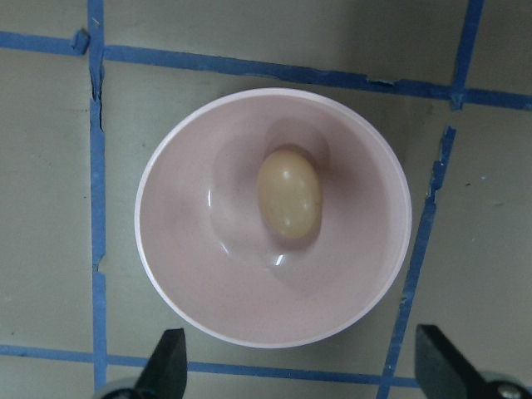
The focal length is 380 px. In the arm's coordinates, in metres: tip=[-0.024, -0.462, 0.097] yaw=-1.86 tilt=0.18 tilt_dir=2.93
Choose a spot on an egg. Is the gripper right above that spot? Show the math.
Egg: at (288, 187)
Where the gripper would land: (284, 245)
Gap right in the image ≈ 0.001 m
Gap up in the image ≈ 0.044 m
Image right, in the arm's axes = (cos(yaw), sin(yaw)) = (cos(-1.86), sin(-1.86)) = (-0.285, -0.958)
Image up, in the arm's axes = (-sin(yaw), cos(yaw)) = (0.958, -0.285)
Move = gap right × image right + gap up × image up = 0.001 × (-0.285, -0.958) + 0.044 × (0.958, -0.285) = (0.042, -0.013) m
New position = tip + move = (-0.024, -0.462) + (0.042, -0.013) = (0.018, -0.475) m
Length of the move = √(0.042² + (-0.013)²) = 0.044 m
Lined up (within 0.02 m)? 0.044 ≥ 0.02, so no
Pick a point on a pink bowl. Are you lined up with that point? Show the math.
Pink bowl: at (255, 290)
Where the gripper would land: (284, 245)
Gap right in the image ≈ -0.019 m
Gap up in the image ≈ -0.027 m
Image right, in the arm's axes = (cos(yaw), sin(yaw)) = (cos(-1.86), sin(-1.86)) = (-0.285, -0.958)
Image up, in the arm's axes = (-sin(yaw), cos(yaw)) = (0.958, -0.285)
Move = gap right × image right + gap up × image up = -0.019 × (-0.285, -0.958) + (-0.027) × (0.958, -0.285) = (-0.020, 0.026) m
New position = tip + move = (-0.024, -0.462) + (-0.020, 0.026) = (-0.044, -0.436) m
Length of the move = √((-0.020)² + 0.026²) = 0.033 m
Lined up (within 0.02 m)? 0.033 ≥ 0.02, so no
